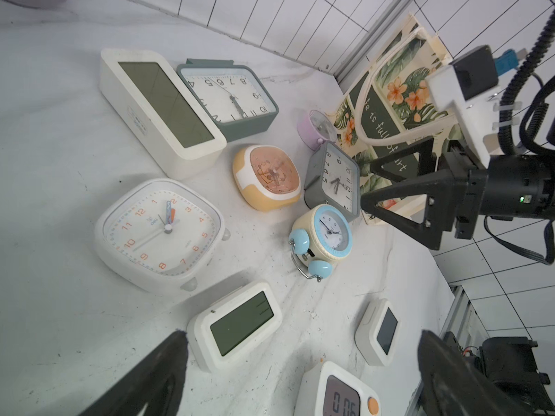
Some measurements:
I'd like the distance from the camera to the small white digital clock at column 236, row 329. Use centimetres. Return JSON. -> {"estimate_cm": 22.8}
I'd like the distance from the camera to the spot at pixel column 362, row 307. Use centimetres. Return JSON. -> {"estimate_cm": 37.5}
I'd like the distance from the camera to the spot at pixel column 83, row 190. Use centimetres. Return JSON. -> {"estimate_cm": 23.8}
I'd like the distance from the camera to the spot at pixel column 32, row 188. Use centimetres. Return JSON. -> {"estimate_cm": 21.9}
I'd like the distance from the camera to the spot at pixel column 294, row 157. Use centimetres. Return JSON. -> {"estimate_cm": 44.4}
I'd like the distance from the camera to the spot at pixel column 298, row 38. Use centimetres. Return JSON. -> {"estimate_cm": 60.4}
